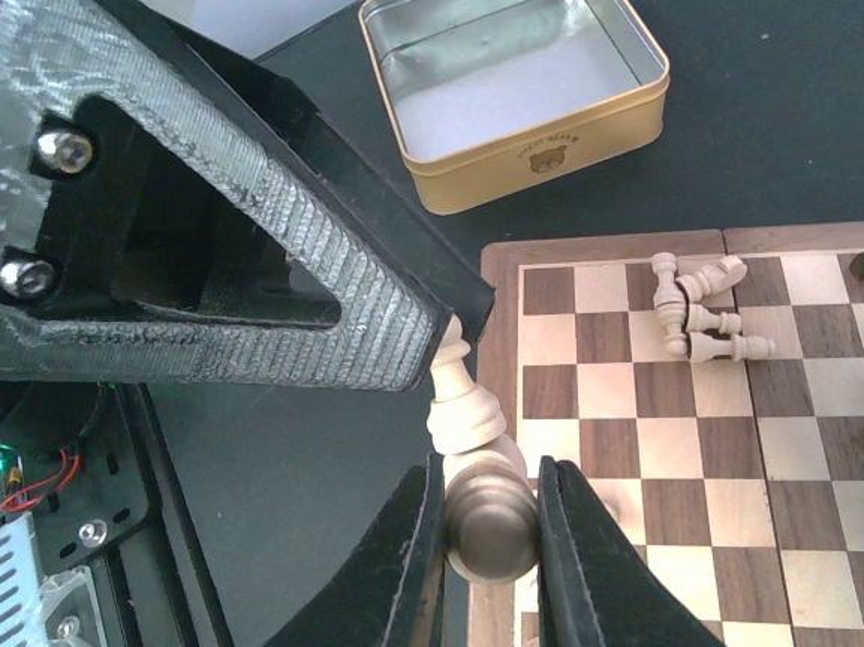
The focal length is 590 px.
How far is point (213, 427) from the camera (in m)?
0.373
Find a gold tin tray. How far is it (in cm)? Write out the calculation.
Pixel: (524, 74)
Edge pixels: (390, 112), (643, 24)
Size in pixels = sqrt((643 - 390)^2 + (112 - 24)^2) = 268 px
True size: about 20.2 cm
Distance = focal length * true size / size in pixels = 590 * 20.2 / 268 = 44.5 cm
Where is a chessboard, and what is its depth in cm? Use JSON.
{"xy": [743, 478], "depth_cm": 28.2}
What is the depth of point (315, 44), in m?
0.533
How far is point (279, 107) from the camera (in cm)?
14.3
